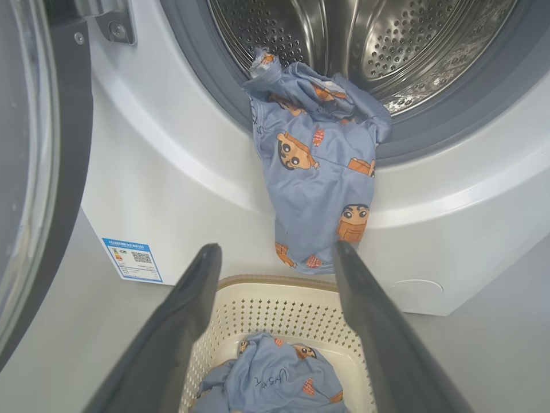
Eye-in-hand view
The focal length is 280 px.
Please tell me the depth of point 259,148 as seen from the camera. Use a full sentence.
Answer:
The camera is separated from point 259,148 by 10.2 inches.
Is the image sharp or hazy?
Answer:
Slightly hazy, with soft contrast.
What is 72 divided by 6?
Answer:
12
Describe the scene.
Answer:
A blue cloth with a cartoon print hangs out of the open door of a white front-loading washing machine. Below it, a perforated basket holds more of the same kind of fabric. Two dark gripper fingers reach in from the bottom of the view.
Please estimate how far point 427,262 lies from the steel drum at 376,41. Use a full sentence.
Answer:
The estimated distance from the steel drum at 376,41 to point 427,262 is 16.4 inches.
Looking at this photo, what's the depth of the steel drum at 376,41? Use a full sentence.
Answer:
The steel drum at 376,41 is at a depth of 20.2 inches.
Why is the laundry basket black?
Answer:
It isn't; it's cream-coloured.
